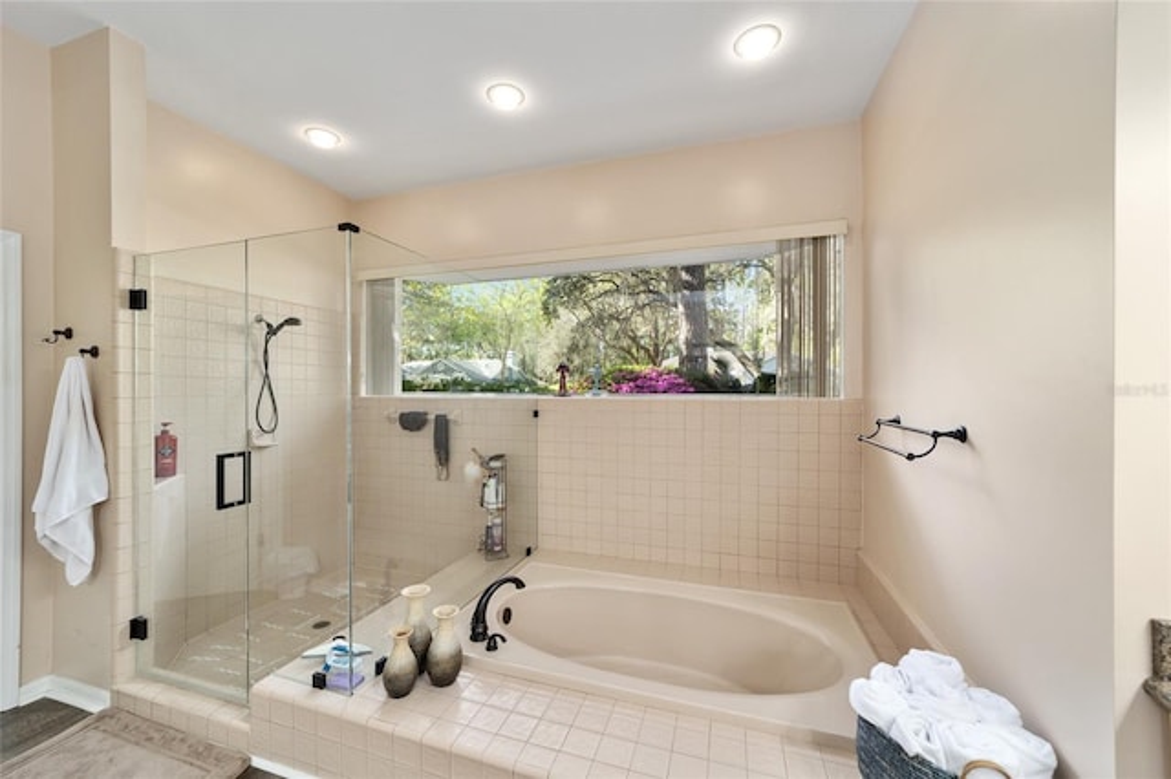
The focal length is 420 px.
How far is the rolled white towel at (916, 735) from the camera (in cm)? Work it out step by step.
Edges: (886, 731), (945, 762)
Actual span ≈ 14.2 cm
Span in pixels = √((945 − 886)² + (762 − 731)²) = 67 px
Depth = focal length × actual span / span in pixels = 420 × 14.2 / 67 = 89.0 cm
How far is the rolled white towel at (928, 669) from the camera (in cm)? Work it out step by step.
Edges: (896, 664), (968, 682)
Actual span ≈ 18.5 cm
Span in pixels = √((968 − 896)² + (682 − 664)²) = 74 px
Depth = focal length × actual span / span in pixels = 420 × 18.5 / 74 = 105.0 cm
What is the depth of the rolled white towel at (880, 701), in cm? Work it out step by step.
Edges: (849, 686), (901, 715)
Actual span ≈ 13.7 cm
Span in pixels = √((901 − 849)² + (715 − 686)²) = 60 px
Depth = focal length × actual span / span in pixels = 420 × 13.7 / 60 = 95.9 cm
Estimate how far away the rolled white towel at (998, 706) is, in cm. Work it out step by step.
Edges: (967, 689), (1022, 726)
Actual span ≈ 14.9 cm
Span in pixels = √((1022 − 967)² + (726 − 689)²) = 66 px
Depth = focal length × actual span / span in pixels = 420 × 14.9 / 66 = 94.8 cm
